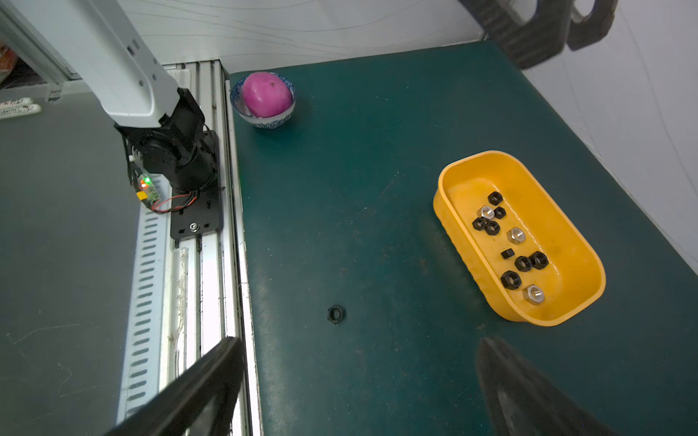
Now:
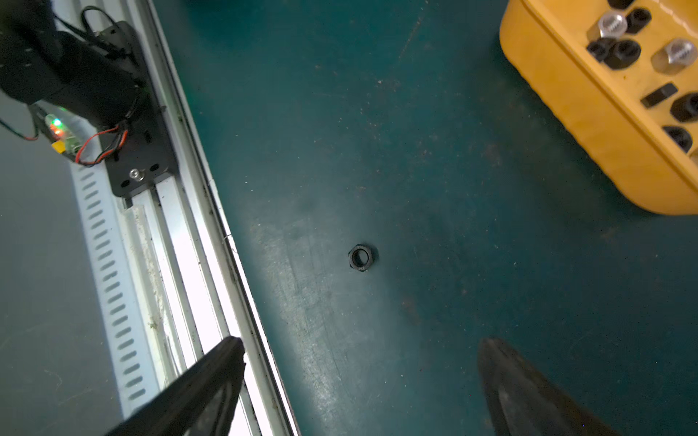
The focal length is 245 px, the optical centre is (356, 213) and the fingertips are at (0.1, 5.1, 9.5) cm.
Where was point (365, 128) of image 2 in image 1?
[352, 232]
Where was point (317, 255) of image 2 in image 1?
[306, 307]
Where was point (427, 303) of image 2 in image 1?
[372, 354]
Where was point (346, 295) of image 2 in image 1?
[320, 340]
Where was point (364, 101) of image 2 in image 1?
[354, 217]
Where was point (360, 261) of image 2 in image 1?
[334, 317]
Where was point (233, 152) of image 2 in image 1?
[264, 227]
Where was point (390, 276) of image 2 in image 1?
[351, 331]
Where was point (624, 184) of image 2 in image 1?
[488, 298]
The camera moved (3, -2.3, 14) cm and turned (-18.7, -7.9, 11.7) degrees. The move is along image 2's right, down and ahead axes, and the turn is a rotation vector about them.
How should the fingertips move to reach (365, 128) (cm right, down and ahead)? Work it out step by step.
Same point in image 1: (352, 232)
Lens distortion: small, but non-square pixels can throw off triangulation
Depth by eye ≈ 25.1 cm
Right of the camera ≈ 0.9 cm
Down from the camera ≈ -8.1 cm
Offset = (right, down, depth) - fingertips = (0.9, -8.1, 25.1) - (0.1, 5.1, 9.5) = (0.8, -13.2, 15.6) cm
Between the fingers? no
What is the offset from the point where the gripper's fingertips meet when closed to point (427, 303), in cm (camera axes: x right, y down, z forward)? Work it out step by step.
Same point in image 1: (372, 354)
Lens distortion: small, but non-square pixels can throw off triangulation
Depth by eye ≈ 21.5 cm
Right of the camera ≈ 6.2 cm
Down from the camera ≈ 7.4 cm
Offset = (right, down, depth) - fingertips = (6.2, 7.4, 21.5) - (0.1, 5.1, 9.5) = (6.1, 2.3, 12.0) cm
Between the fingers? no
